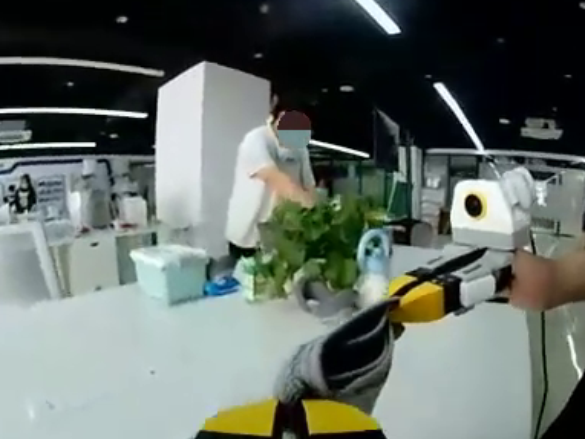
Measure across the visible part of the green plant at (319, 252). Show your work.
Actual span ≈ 19.0 cm
Endpoints: (315, 207), (323, 280)
Span in the image = √((323 − 315)² + (280 − 207)²) = 73 px
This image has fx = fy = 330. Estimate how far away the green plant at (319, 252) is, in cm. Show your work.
Depth = focal length × actual span ÷ span in the image = 330 × 19.0 ÷ 73 = 85.9 cm
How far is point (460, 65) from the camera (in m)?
3.110
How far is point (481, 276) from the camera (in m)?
0.233
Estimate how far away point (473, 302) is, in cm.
23.4
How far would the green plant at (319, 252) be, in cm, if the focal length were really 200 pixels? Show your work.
Depth = focal length × actual span ÷ span in the image = 200 × 19.0 ÷ 73 = 52.1 cm
